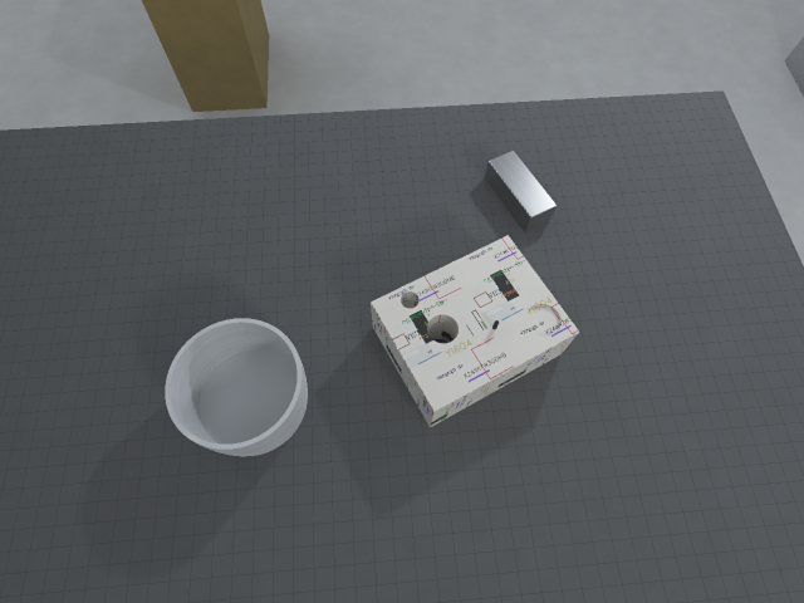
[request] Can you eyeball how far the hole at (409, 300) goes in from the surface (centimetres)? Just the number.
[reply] 1.9
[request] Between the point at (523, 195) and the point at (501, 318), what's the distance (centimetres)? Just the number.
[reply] 16.5
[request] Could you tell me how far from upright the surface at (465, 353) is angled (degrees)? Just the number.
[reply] 90
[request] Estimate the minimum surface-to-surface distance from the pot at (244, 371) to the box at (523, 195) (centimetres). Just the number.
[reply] 27.9
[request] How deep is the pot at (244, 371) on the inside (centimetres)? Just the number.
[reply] 6.1
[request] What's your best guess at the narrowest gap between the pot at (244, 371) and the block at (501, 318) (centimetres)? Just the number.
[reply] 7.8
